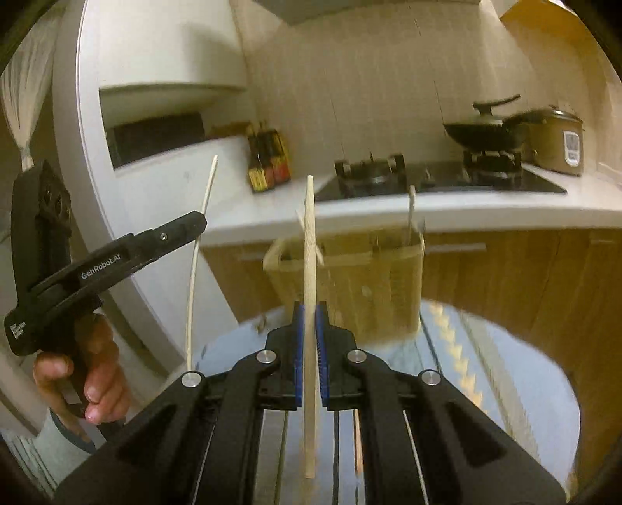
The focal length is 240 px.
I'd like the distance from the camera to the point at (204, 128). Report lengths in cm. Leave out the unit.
109.7
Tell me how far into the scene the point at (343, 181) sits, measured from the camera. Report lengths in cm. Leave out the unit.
73.8
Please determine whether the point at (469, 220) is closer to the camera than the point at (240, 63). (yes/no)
Yes
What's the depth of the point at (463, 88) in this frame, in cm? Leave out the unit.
64.6
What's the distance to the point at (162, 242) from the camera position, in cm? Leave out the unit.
14.4
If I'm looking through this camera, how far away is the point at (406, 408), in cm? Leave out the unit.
6.5
